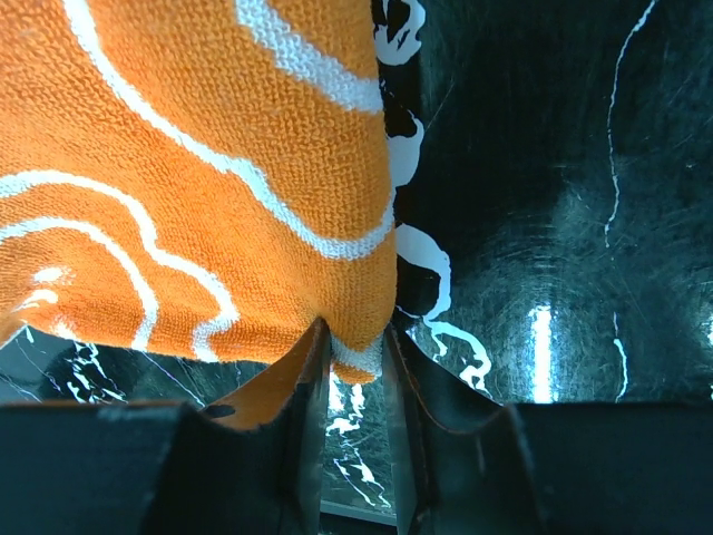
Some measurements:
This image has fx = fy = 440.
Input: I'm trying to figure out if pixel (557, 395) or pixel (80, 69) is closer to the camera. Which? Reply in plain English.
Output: Pixel (80, 69), I think.
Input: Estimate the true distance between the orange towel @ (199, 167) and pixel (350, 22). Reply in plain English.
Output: Approximately 2in.
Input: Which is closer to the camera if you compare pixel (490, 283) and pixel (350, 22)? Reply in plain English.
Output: Pixel (350, 22), by the look of it.
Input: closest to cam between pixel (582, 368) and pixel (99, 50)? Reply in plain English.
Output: I'd say pixel (99, 50).
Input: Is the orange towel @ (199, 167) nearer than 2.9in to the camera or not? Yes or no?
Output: no
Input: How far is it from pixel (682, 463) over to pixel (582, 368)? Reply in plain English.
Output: I'd say 5in.
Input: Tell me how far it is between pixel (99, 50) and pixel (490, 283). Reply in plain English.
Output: ~5in
